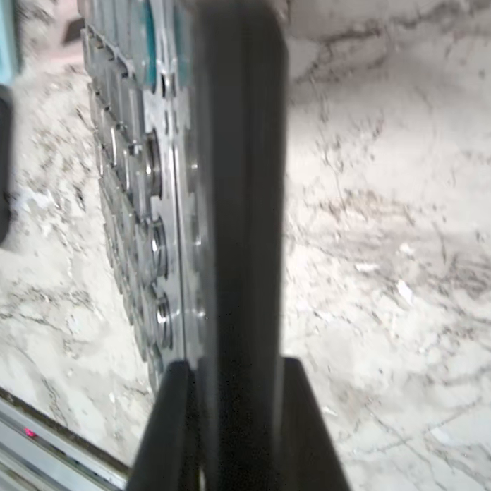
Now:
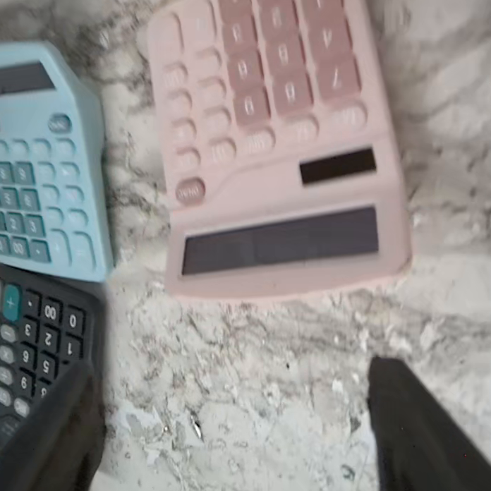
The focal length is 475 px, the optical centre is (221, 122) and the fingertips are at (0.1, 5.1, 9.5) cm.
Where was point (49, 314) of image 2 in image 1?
out of view
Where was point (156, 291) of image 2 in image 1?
[52, 90]
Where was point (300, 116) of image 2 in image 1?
out of view
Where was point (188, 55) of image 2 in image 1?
out of view
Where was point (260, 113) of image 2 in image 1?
out of view
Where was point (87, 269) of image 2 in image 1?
out of view
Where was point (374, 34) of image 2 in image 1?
out of view
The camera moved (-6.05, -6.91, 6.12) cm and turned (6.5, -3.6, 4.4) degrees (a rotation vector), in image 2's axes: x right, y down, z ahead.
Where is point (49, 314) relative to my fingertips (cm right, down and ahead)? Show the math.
Same point in image 1: out of view, so can't triangulate
Depth ≈ 31.7 cm
Right of the camera ≈ -11.5 cm
Down from the camera ≈ 12.0 cm
Offset = (right, down, depth) - fingertips = (-11.5, 12.0, 31.7) - (0.1, 5.1, 9.5) = (-11.6, 6.9, 22.2) cm
Would the fingertips close on that exact spot? no
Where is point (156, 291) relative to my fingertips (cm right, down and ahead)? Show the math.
Same point in image 1: (52, 90)
Lens distortion: small, but non-square pixels can throw off triangulation
Depth ≈ 29.1 cm
Right of the camera ≈ -4.0 cm
Down from the camera ≈ 9.6 cm
Offset = (right, down, depth) - fingertips = (-4.0, 9.6, 29.1) - (0.1, 5.1, 9.5) = (-4.1, 4.5, 19.6) cm
Would the fingertips close on that exact spot? no
